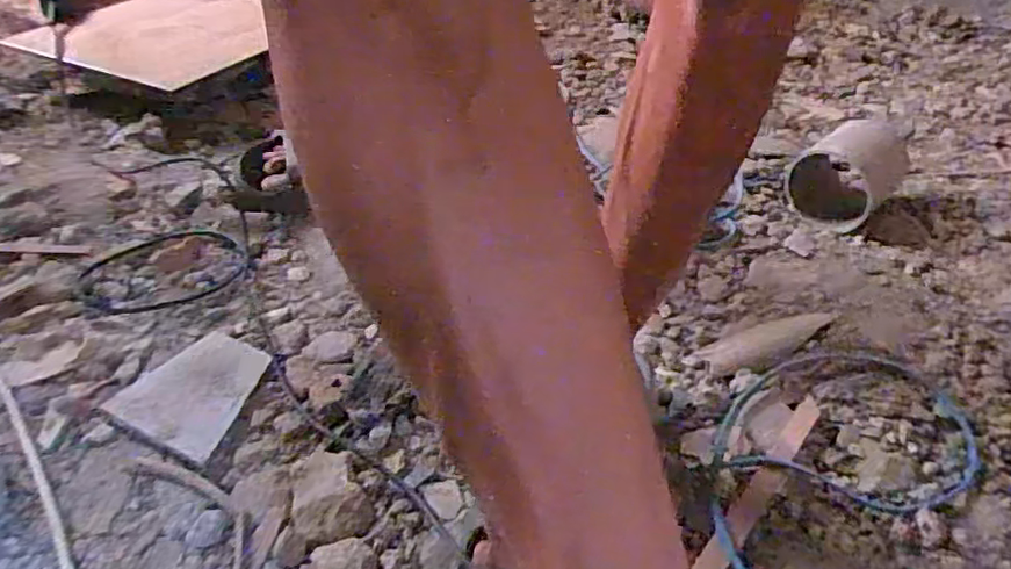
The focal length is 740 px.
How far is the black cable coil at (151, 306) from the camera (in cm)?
88.6
